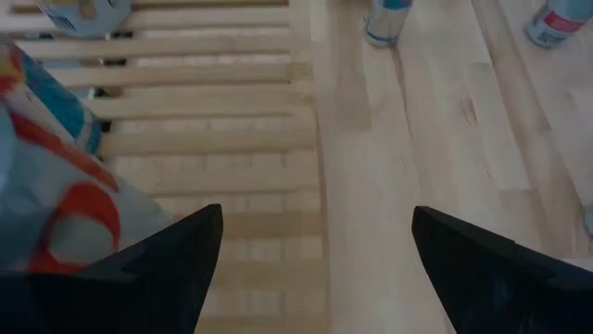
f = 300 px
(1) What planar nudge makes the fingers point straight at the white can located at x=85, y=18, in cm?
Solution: left by 15.6; up by 8.3
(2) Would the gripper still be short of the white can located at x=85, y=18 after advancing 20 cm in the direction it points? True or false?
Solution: false
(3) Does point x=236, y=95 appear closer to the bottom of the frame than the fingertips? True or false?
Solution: false
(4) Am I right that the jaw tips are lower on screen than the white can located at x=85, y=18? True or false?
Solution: true
